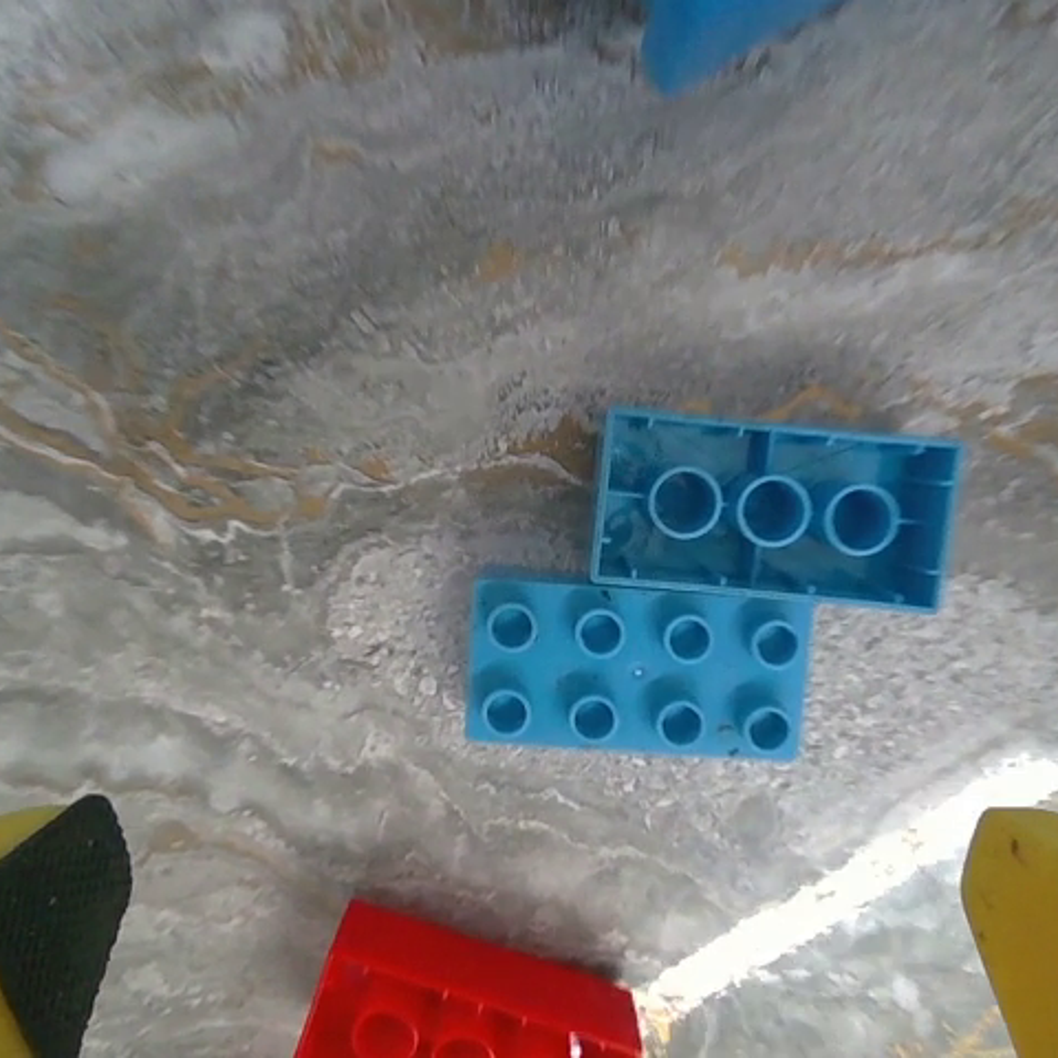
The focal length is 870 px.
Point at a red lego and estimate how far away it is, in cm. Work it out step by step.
Pixel: (408, 990)
Opposite edges: (320, 978), (598, 978)
Span in pixels = 598 - 320 = 278 px
True span ~ 5.8 cm
Depth = focal length * true span / span in pixels = 870 * 5.8 / 278 = 18.2 cm
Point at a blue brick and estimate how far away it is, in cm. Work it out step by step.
Pixel: (785, 512)
Opposite edges: (599, 494), (950, 525)
Span in pixels = sqrt((950 - 599)**2 + (525 - 494)**2) = 352 px
True span ~ 6.3 cm
Depth = focal length * true span / span in pixels = 870 * 6.3 / 352 = 15.6 cm
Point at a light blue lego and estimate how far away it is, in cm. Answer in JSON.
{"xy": [693, 38], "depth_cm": 13.0}
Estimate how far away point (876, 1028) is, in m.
0.189
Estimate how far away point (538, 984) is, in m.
0.174
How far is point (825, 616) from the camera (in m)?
0.179
